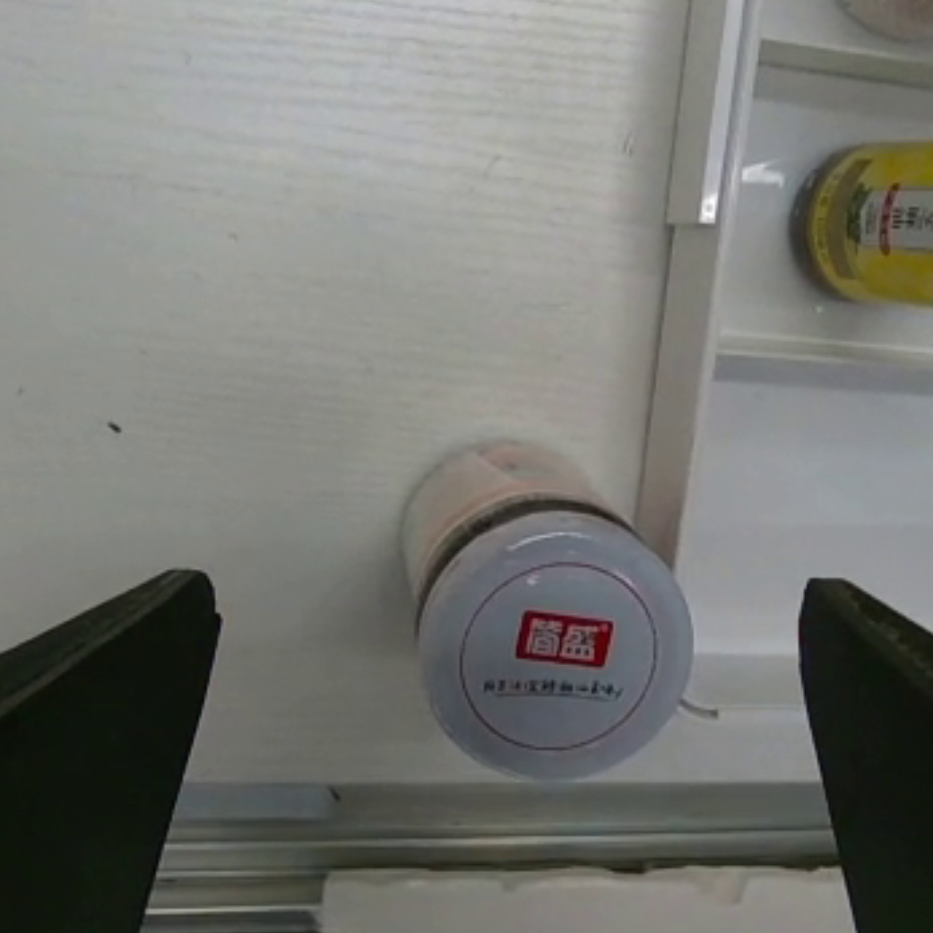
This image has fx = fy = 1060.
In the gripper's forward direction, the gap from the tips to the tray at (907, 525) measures 12.4 cm.
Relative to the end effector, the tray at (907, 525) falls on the right.
